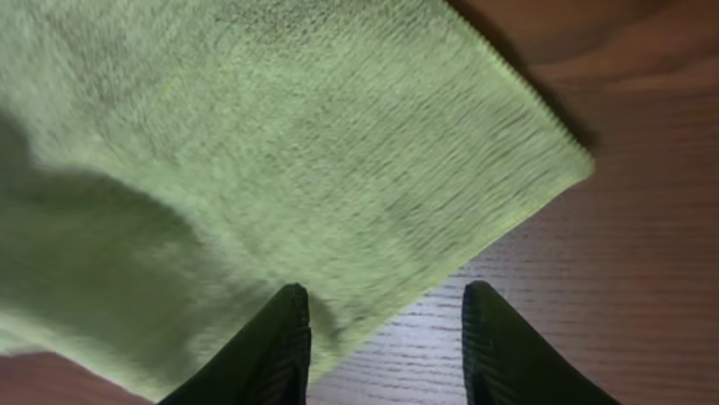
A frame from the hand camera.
With respect to the gripper tips, the lateral displacement of the cloth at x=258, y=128 is six centimetres to the left.
The along-axis distance from the fingertips to the cloth works out to thirteen centimetres.
